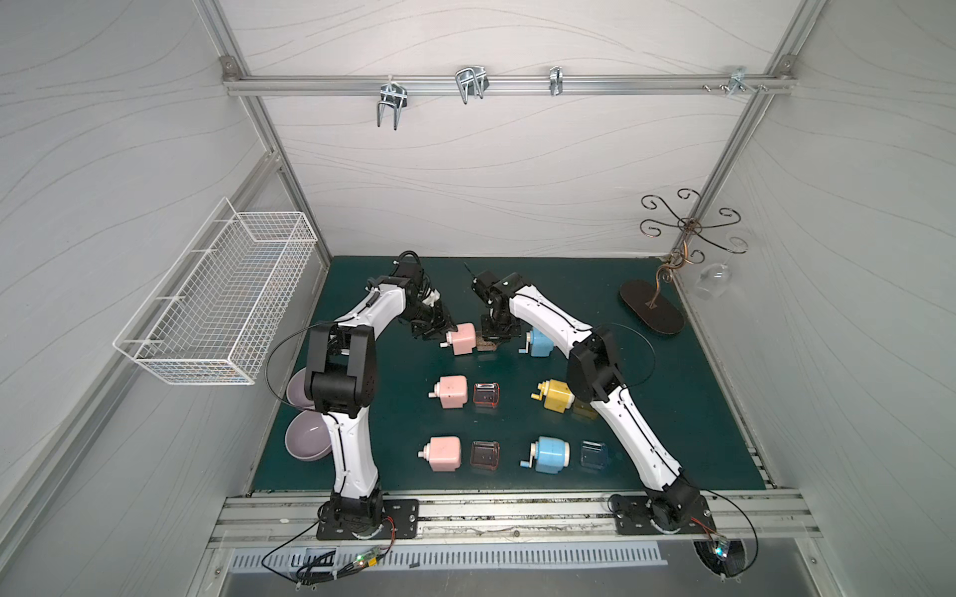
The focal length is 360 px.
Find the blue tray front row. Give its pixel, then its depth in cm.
(593, 454), 83.8 cm
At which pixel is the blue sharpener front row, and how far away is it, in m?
(549, 454), 0.759 m
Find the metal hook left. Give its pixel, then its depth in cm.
(393, 95), 79.9 cm
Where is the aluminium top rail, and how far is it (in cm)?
(763, 83), 80.6 cm
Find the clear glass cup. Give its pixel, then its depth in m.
(712, 279), 0.895 m
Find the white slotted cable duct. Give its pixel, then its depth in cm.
(562, 555), 71.2 cm
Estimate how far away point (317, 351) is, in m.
0.549
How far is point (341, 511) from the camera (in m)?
0.656
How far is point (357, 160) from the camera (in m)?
0.992
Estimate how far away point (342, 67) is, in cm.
81.9
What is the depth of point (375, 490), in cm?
66.6
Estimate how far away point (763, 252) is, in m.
0.880
